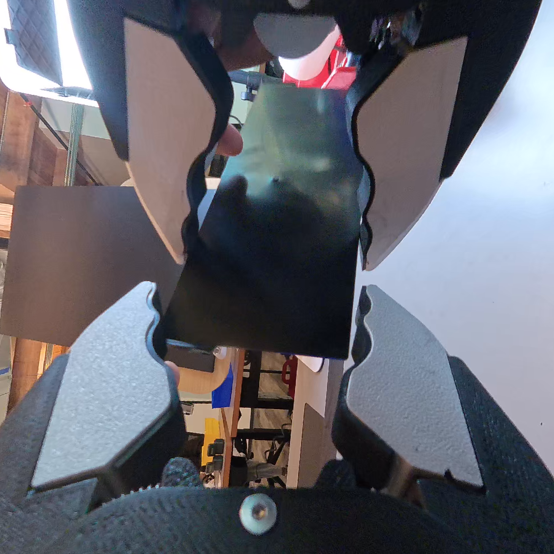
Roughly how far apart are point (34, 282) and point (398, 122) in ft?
2.159

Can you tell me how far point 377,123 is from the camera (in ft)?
0.316

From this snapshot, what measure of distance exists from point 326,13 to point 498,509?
0.351 ft

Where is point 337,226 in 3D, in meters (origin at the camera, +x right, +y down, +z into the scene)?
(0.025, -0.021, 0.138)

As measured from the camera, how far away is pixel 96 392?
70mm

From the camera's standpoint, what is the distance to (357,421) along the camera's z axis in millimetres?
67

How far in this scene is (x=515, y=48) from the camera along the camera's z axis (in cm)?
8.4

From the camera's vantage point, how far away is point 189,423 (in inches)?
116.00

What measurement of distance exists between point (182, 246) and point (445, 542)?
0.390 feet

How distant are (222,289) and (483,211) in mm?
205

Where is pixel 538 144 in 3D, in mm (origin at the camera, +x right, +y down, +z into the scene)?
(154, -77, 200)

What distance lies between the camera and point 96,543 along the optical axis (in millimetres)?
41

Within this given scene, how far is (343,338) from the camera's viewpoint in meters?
0.110

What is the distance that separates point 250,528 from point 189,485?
13 mm

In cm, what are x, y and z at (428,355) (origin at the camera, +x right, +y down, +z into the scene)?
(4.3, 2.3, 8.8)

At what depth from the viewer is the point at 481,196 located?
0.766 feet

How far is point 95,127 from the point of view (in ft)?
14.780

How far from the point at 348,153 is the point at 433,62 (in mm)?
76
